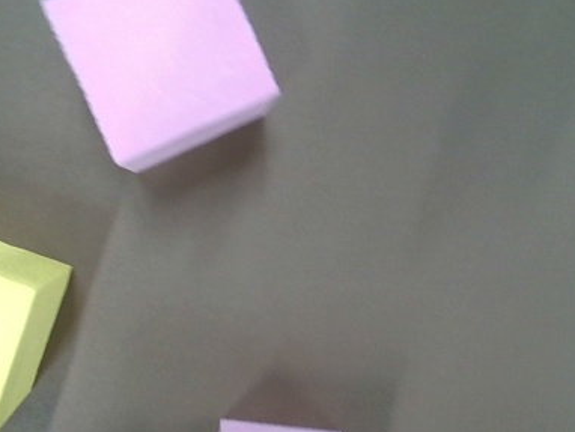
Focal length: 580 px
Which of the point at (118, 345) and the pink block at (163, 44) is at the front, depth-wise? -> pink block at (163, 44)
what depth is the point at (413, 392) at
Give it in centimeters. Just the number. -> 27.8
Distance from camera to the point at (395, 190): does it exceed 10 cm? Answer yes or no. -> Yes.
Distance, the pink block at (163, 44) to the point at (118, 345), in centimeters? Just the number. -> 13.5
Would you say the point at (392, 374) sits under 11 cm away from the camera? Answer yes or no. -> No.
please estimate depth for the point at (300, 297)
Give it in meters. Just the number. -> 0.268
